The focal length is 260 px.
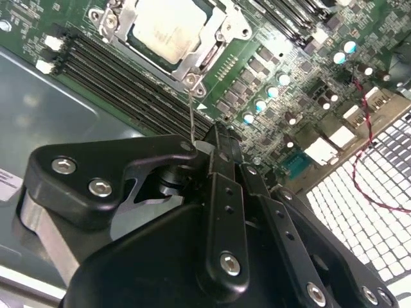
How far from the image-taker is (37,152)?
6.9 cm

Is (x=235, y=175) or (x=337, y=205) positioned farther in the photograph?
(x=337, y=205)

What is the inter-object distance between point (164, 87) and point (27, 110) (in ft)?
0.330

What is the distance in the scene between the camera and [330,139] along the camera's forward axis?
7.72 inches

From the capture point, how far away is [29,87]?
0.624ft

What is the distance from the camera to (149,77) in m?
0.203

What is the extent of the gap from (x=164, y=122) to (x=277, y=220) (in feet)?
0.511

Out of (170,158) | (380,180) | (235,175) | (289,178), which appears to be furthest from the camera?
(289,178)

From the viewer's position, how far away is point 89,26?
0.186 m

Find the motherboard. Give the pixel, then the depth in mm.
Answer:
[276, 71], 198 mm

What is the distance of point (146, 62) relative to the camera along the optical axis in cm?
19.6

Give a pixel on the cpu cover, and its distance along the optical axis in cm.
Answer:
[207,54], 18.8 cm

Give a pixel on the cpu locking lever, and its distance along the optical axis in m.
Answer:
(191,109), 0.213 m

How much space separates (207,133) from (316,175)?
11.1 centimetres

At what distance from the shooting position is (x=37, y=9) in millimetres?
182

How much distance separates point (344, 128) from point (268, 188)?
0.365 feet

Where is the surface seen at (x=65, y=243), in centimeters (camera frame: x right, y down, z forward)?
(-3.4, 2.2, 6.2)

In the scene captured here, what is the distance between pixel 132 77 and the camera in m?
0.204

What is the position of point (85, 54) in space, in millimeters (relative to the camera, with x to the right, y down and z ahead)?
(-91, -76, 194)

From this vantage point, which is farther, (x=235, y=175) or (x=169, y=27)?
(x=169, y=27)
